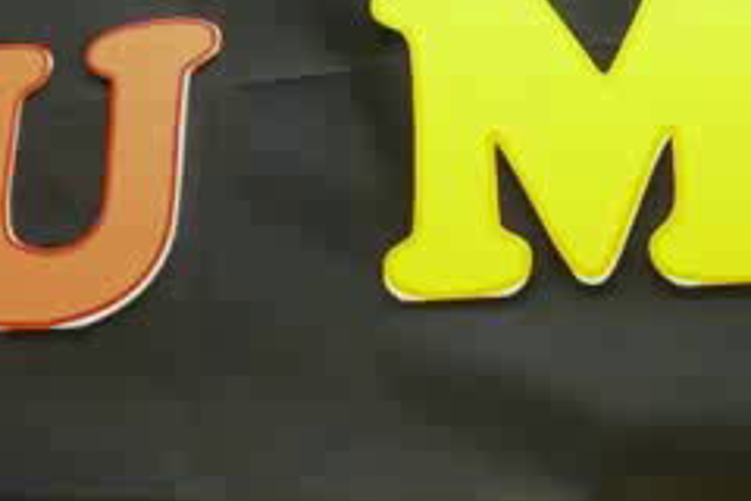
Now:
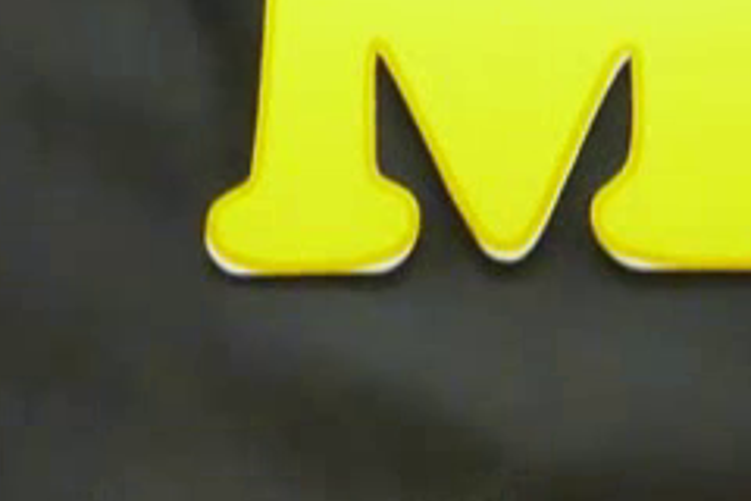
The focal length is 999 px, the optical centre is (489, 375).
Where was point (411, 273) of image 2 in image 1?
[528, 296]
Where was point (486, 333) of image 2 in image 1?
[581, 335]
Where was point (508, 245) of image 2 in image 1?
[593, 274]
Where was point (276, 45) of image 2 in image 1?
[423, 139]
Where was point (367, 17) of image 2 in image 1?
[485, 115]
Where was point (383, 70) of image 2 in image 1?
[499, 153]
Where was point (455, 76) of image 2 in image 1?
[549, 156]
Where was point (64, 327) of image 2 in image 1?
[284, 343]
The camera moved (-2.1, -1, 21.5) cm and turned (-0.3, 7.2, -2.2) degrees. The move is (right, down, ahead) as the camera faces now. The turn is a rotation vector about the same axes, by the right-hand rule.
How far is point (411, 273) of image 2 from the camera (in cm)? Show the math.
In image 1: (528, 296)
Lens distortion: too large to triangulate
Estimated depth ~ 47.8 cm
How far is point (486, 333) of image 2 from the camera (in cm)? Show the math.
In image 1: (581, 335)
Lens distortion: small
Corrected for the turn = (581, 335) rotated by (0.3, -7.2, 2.2) degrees = (457, 331)
Shift in x = 457 - 486 = -29 px
Pixels from centre = 457 - 489 = -32 px
Depth = (focal length * move right - pixels from centre * move ahead) / shift = (999 * (-2.1) - (-32) * 21.5) / (-29) = (-2097.9 - (-688)) / (-29) = -1409.9 / (-29) = 48.6 cm
